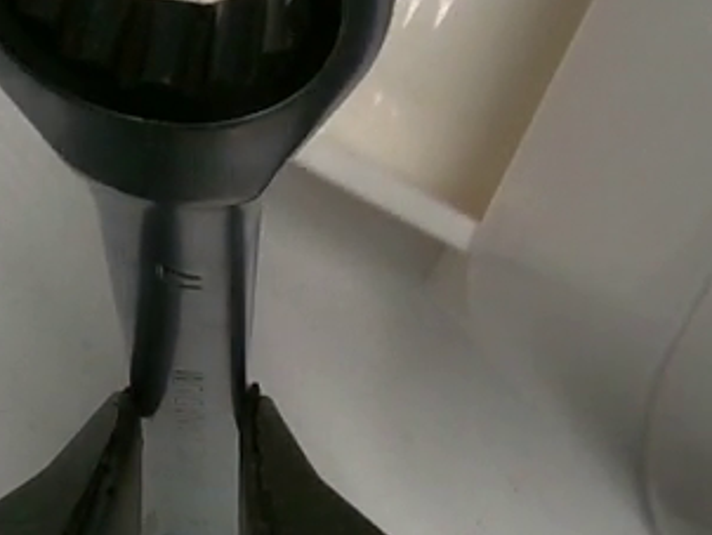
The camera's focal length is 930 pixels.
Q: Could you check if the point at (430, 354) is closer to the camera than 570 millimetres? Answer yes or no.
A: yes
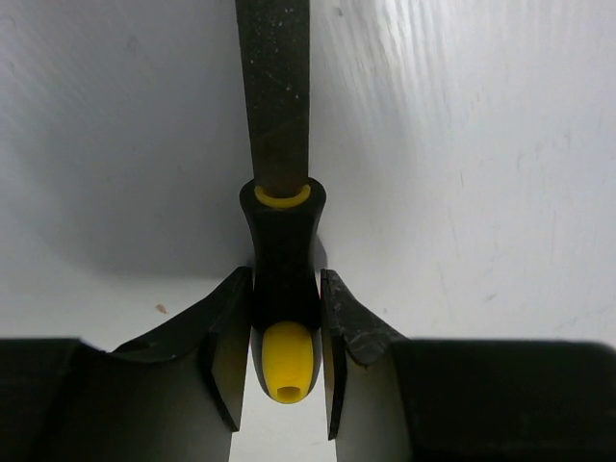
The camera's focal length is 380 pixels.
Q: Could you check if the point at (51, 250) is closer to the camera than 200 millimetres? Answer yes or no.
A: yes
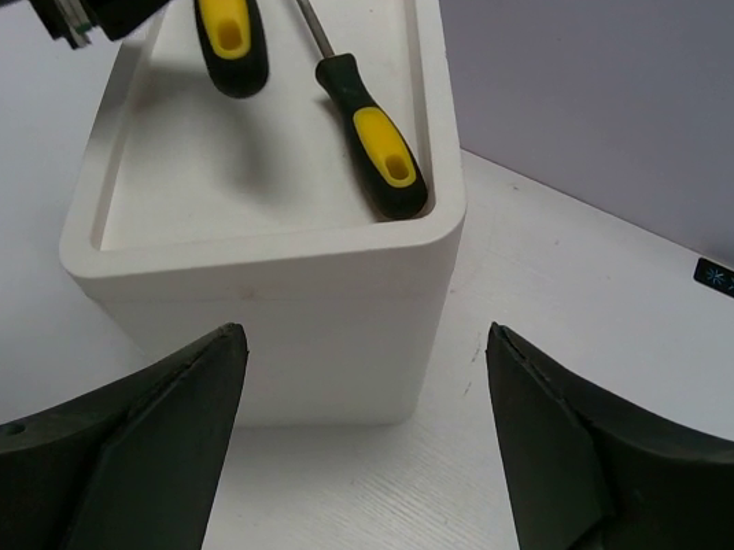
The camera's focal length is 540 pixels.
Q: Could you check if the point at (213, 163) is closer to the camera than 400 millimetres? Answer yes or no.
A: yes
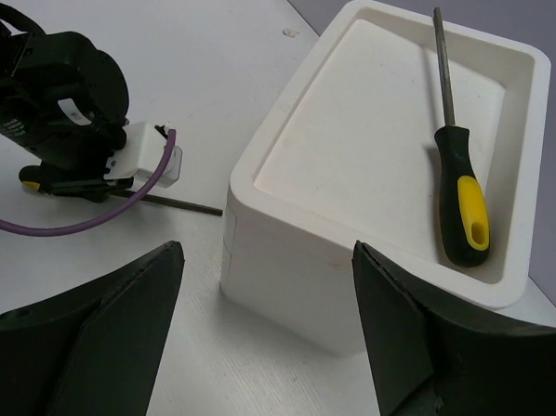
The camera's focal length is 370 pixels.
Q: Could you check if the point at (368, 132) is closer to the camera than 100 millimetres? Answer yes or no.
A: no
